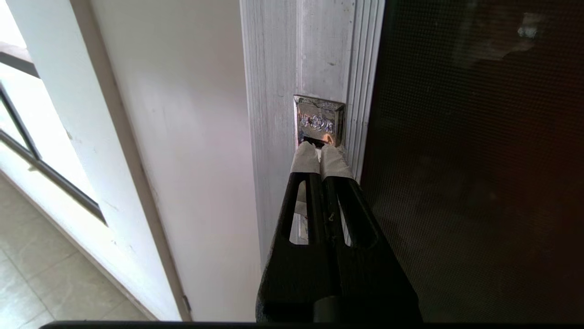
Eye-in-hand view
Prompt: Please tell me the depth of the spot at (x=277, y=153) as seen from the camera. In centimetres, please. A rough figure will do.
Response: 16 centimetres

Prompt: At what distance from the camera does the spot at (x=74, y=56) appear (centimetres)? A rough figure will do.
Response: 70 centimetres

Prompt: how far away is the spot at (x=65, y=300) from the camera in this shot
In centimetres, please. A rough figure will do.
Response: 167 centimetres

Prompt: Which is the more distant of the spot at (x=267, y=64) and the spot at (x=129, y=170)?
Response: the spot at (x=129, y=170)

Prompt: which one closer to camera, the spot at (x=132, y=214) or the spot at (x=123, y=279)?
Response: the spot at (x=132, y=214)

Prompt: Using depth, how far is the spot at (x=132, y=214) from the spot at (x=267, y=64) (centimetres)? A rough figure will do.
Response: 100 centimetres

